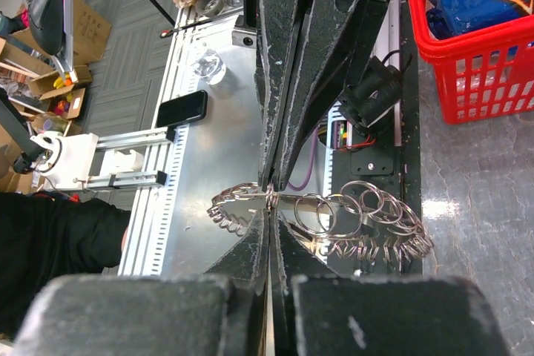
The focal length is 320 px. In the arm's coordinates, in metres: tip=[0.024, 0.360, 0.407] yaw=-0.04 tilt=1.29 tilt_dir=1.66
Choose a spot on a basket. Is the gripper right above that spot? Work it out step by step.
Basket: pixel (512, 67)
Spot straight below the gripper: (378, 275)
Offset right in the picture ≈ 0.187 m
Offset up in the picture ≈ 0.200 m
Picture right, in the arm's axes = (cos(yaw), sin(yaw)) = (cos(-0.04), sin(-0.04)) = (0.999, -0.040)
Picture up, in the arm's axes = (-sin(yaw), cos(yaw)) = (0.040, 0.999)
Move = offset right × picture right + offset up × picture up = 0.187 × (0.999, -0.040) + 0.200 × (0.040, 0.999) = (0.195, 0.192) m
New position = tip + move = (0.024, 0.360) + (0.195, 0.192) = (0.219, 0.552) m
Distance to move = √(0.195² + 0.192²) = 0.274 m
Lined up (within 0.02 m)? 0.274 ≥ 0.02, so no
